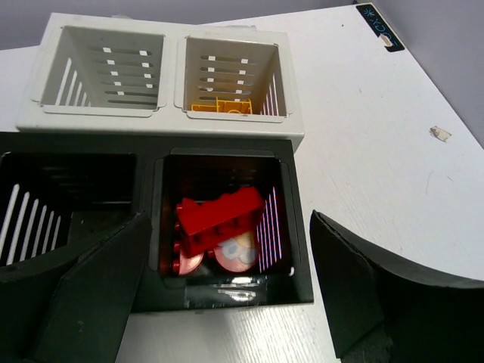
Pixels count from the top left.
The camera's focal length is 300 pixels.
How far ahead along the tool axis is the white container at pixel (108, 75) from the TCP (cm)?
16.2 cm along the approach axis.
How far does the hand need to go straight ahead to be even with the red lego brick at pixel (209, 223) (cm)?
3.3 cm.
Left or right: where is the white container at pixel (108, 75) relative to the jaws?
Easy: left.
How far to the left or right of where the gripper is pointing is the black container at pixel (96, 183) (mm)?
Estimate: 102 mm to the left.
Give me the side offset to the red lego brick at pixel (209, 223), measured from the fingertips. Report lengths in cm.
1.8 cm to the left, roughly.
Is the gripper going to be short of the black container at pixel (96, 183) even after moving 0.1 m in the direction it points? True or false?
false
